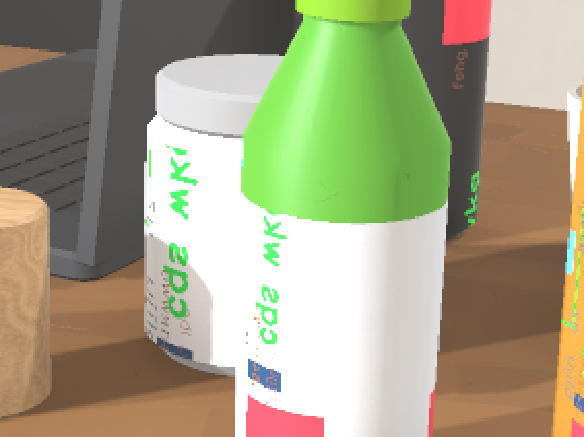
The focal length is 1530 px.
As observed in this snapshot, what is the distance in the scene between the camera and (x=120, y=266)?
62.2 centimetres

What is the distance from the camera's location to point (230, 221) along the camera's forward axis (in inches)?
19.77

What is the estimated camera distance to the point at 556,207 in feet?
2.396

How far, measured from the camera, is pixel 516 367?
53.8 centimetres

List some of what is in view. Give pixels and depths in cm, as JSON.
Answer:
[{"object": "bottle", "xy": [341, 269], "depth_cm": 39.2}]

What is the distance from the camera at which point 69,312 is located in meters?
0.578
